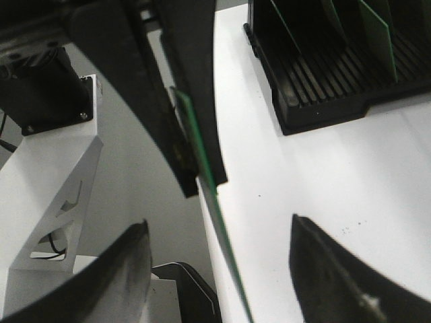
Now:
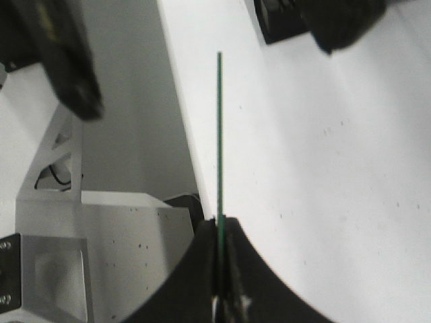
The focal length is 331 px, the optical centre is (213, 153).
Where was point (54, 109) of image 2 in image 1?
[68, 174]
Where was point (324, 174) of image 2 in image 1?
hidden
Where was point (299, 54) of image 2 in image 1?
[314, 146]
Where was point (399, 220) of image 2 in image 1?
out of view
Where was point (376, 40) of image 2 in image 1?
[386, 140]
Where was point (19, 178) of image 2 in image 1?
[17, 245]
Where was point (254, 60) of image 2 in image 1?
[272, 148]
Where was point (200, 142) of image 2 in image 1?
hidden
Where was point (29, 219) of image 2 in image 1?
[19, 291]
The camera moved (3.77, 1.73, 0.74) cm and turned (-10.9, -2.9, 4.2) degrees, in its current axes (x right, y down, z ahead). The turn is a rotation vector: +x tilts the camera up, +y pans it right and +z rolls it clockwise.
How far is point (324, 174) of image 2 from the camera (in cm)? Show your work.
Match in image 1: hidden, so can't triangulate
Depth by eye ~ 28.5 cm
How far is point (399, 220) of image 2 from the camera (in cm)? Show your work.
Match in image 1: out of view, so can't triangulate
Depth by eye ~ 25.9 cm
